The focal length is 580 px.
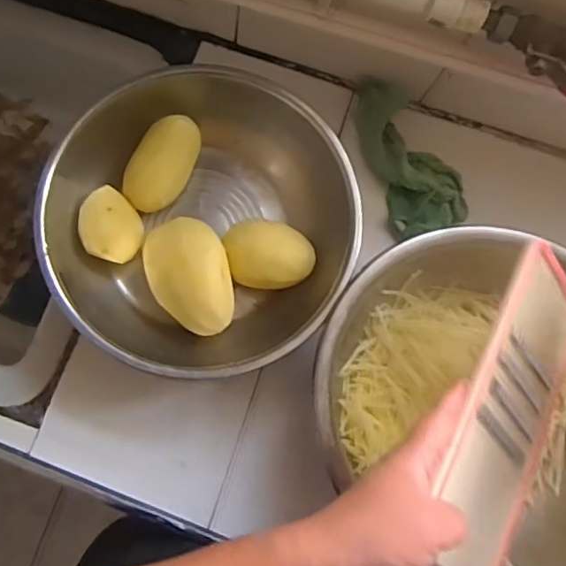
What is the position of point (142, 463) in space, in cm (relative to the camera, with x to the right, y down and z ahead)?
(-13.5, 16.9, 55.5)

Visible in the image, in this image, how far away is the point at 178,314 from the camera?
1.649 ft

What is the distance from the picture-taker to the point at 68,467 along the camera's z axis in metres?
0.526

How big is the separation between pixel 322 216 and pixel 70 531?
95.2 centimetres

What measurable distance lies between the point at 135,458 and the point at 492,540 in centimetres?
30.4

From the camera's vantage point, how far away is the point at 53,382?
52.0cm

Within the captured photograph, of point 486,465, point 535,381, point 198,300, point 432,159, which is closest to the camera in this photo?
point 486,465

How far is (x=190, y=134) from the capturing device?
0.529 meters

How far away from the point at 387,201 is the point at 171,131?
8.84 inches

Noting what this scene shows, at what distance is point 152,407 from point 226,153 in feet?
0.861

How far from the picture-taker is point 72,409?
20.81 inches

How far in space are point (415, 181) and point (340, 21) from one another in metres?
0.167

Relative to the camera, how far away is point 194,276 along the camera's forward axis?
1.608ft

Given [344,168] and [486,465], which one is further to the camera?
[344,168]

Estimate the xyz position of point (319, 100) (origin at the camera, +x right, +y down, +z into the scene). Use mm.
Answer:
(37, -194, 608)

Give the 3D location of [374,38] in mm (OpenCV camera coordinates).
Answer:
(77, -211, 495)

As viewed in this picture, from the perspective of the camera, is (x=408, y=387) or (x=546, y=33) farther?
(x=408, y=387)

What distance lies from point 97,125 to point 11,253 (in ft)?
0.913

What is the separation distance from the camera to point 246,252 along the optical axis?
0.505 m

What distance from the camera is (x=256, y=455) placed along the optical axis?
53.6cm

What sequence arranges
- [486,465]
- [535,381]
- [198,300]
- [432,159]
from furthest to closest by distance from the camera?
[432,159]
[198,300]
[535,381]
[486,465]

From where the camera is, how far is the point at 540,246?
431 mm

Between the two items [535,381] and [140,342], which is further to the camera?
[140,342]
